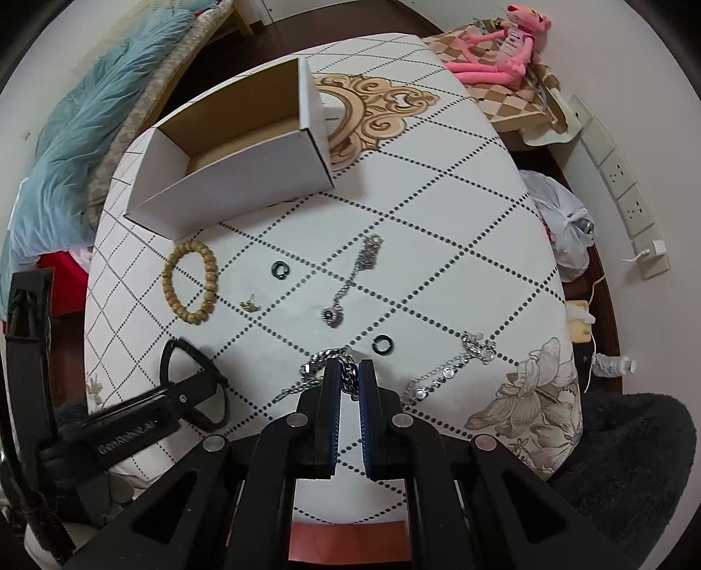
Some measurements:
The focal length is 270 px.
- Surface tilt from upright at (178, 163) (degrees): 2
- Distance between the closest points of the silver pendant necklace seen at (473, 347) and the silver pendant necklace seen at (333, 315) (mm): 61
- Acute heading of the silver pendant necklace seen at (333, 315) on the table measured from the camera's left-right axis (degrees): 59
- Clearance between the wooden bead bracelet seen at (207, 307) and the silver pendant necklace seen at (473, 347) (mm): 161
